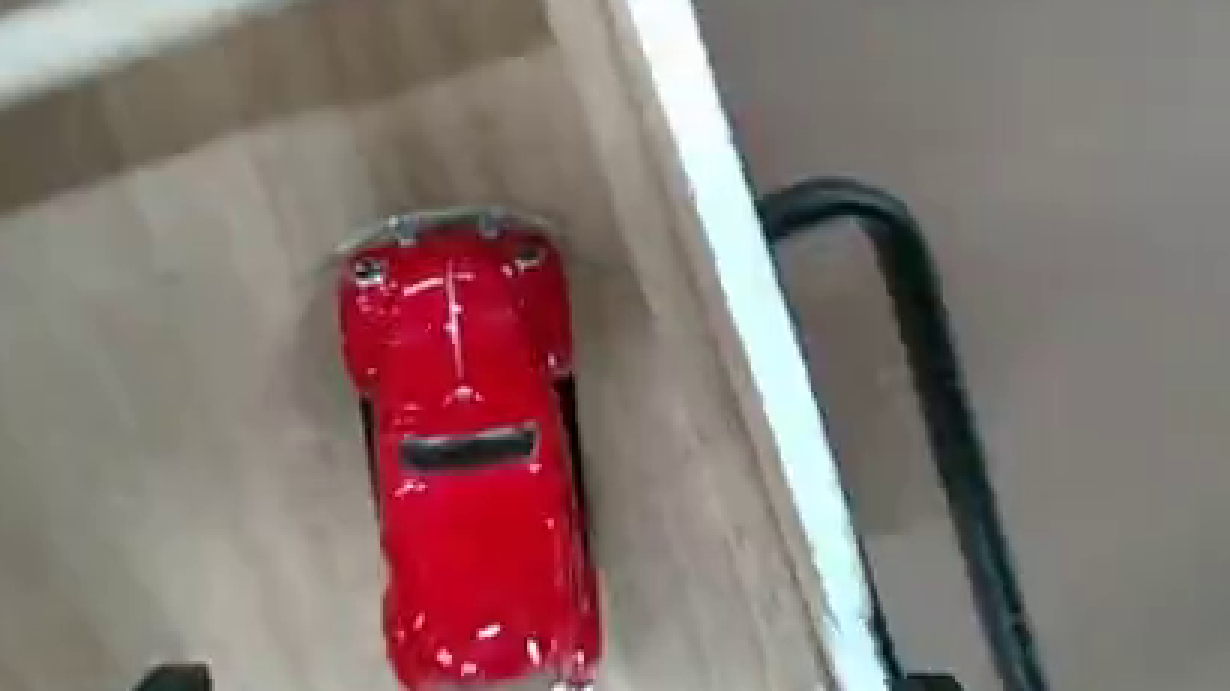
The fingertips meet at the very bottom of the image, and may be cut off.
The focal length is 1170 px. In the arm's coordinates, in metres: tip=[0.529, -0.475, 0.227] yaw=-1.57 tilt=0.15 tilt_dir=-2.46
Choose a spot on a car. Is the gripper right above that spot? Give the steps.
Car: at (456, 324)
Spot straight below the gripper: (552, 486)
Offset right in the image ≈ -0.017 m
Offset up in the image ≈ 0.031 m
Image right, in the arm's axes = (cos(yaw), sin(yaw)) = (cos(-1.57), sin(-1.57)) = (0.001, -1.000)
Image up, in the arm's axes = (-sin(yaw), cos(yaw)) = (1.000, 0.001)
Move = offset right × image right + offset up × image up = -0.017 × (0.001, -1.000) + 0.031 × (1.000, 0.001) = (0.031, 0.017) m
Target = tip + move = (0.529, -0.475) + (0.031, 0.017) = (0.560, -0.458) m
Distance to move = √(0.031² + 0.017²) = 0.035 m
Lined up (within 0.02 m)? 0.035 ≥ 0.02, so no
